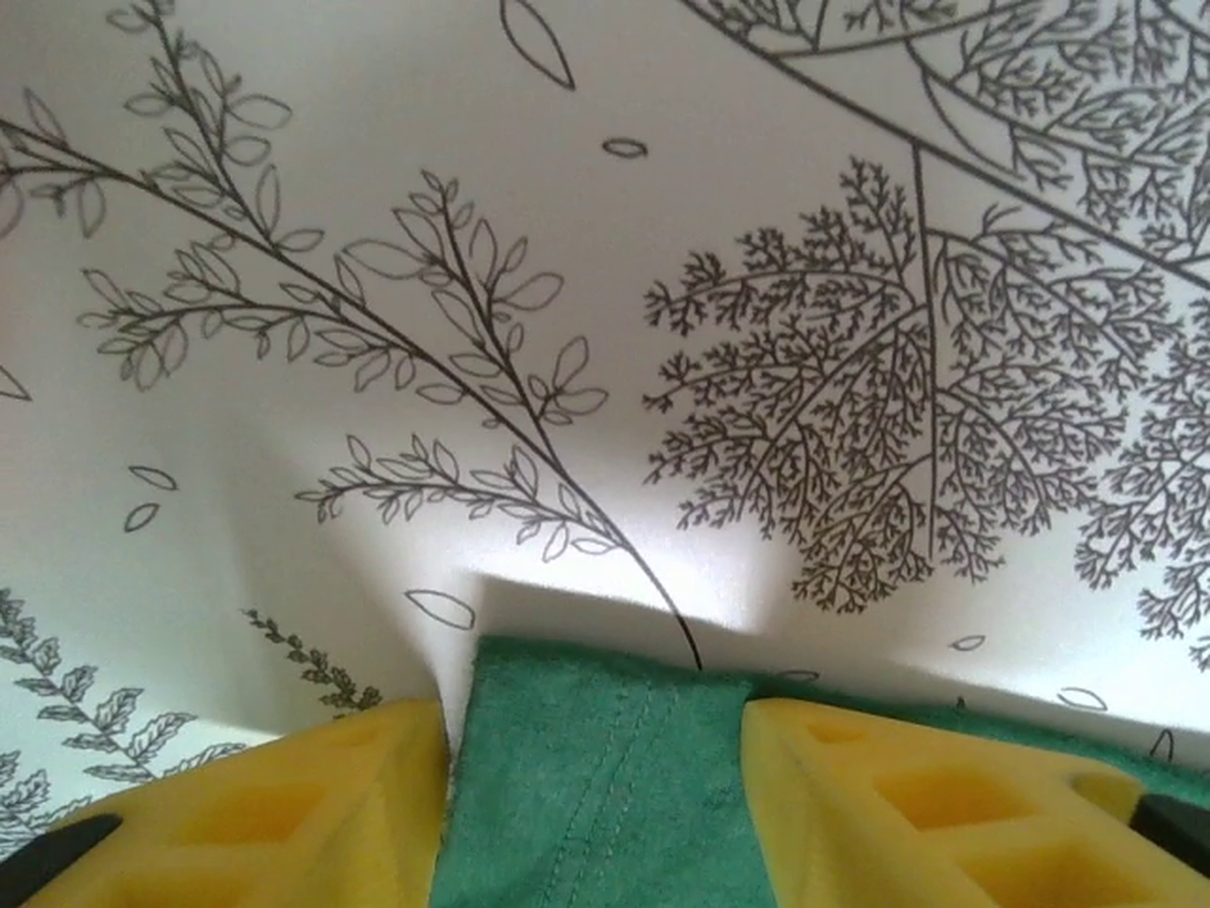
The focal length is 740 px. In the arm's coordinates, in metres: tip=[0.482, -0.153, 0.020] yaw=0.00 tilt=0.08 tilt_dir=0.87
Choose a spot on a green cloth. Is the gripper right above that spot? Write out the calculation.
Green cloth: at (598, 789)
Spot straight below the gripper: (625, 724)
Offset right in the image ≈ -0.004 m
Offset up in the image ≈ -0.009 m
Image right, in the arm's axes = (cos(yaw), sin(yaw)) = (cos(0.00), sin(0.00)) = (1.000, 0.000)
Image up, in the arm's axes = (-sin(yaw), cos(yaw)) = (0.000, 1.000)
Move = offset right × image right + offset up × image up = -0.004 × (1.000, 0.000) + (-0.009) × (0.000, 1.000) = (-0.004, -0.009) m
Target = tip + move = (0.482, -0.153) + (-0.004, -0.009) = (0.478, -0.162) m
Distance to move = √((-0.004)² + (-0.009)²) = 0.010 m
Lined up (within 0.02 m)? 0.010 < 0.02, so yes
